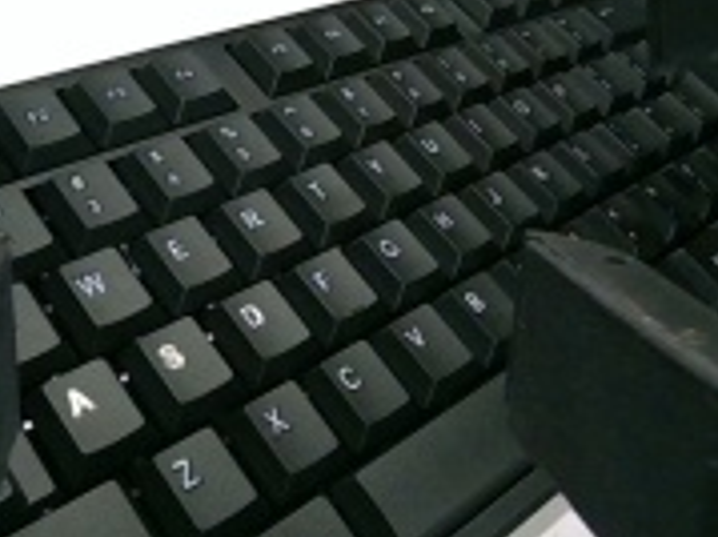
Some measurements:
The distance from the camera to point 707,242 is 23.6 centimeters.
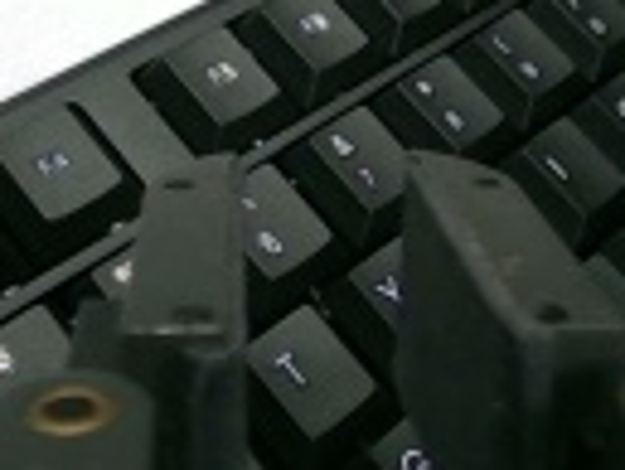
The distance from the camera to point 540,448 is 7.8 centimeters.
